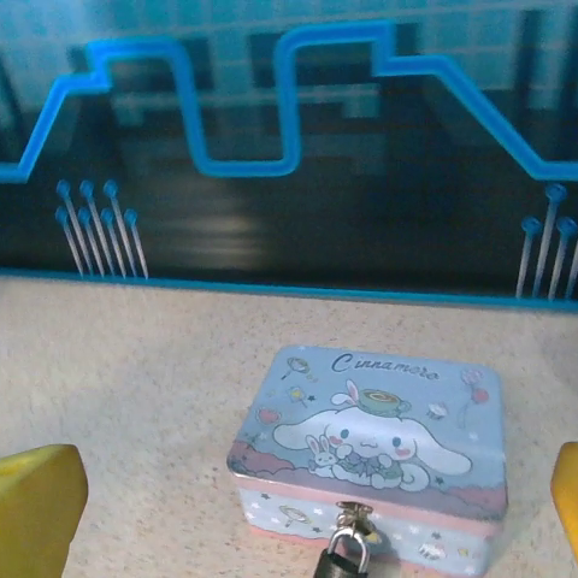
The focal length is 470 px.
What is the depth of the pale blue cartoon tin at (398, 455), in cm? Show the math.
True span ≈ 17.3 cm
Edges: (245, 418), (506, 481)
Span in the image = √((506 - 245)² + (481 - 418)²) = 268 px
Distance from the camera = focal length × true span / span in the image = 470 × 17.3 / 268 = 30.3 cm
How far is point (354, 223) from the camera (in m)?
0.565
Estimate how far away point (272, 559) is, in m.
0.324
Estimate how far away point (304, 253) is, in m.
0.604
